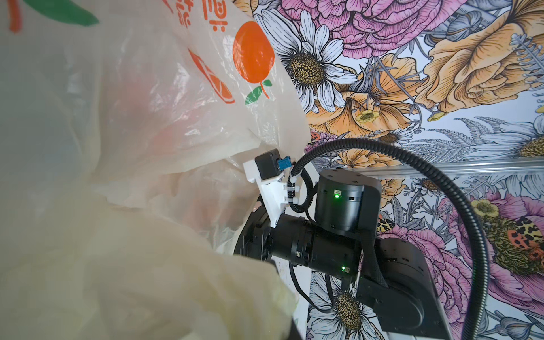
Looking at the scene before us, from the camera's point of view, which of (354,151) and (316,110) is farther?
(354,151)

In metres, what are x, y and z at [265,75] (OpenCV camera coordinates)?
(0.000, -0.101, 0.234)

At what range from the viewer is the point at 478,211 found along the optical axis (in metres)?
0.65

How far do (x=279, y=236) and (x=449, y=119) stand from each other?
649 millimetres

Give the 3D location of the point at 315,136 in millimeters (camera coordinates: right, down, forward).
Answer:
(199, -101, 766)

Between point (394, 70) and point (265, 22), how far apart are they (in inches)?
13.22

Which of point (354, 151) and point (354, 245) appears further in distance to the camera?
point (354, 151)

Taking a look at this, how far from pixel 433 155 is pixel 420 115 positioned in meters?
0.24

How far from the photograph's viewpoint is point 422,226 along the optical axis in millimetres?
713

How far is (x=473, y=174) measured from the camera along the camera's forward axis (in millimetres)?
701

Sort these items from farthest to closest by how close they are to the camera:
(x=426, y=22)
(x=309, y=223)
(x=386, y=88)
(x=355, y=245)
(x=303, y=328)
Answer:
1. (x=303, y=328)
2. (x=386, y=88)
3. (x=426, y=22)
4. (x=309, y=223)
5. (x=355, y=245)

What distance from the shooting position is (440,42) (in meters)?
0.41

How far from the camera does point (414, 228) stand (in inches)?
28.46

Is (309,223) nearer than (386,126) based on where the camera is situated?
Yes

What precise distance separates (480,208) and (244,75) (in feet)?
2.98

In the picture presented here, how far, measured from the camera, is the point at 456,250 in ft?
2.10

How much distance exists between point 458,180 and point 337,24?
2.385ft

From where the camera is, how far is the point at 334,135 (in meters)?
0.73

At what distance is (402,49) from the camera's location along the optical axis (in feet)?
1.42

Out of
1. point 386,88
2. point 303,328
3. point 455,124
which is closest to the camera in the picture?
point 386,88

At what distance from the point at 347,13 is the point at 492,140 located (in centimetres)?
62.3

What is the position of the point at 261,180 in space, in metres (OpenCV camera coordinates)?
(-0.006, 0.020, 0.254)

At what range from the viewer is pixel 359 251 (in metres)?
0.23
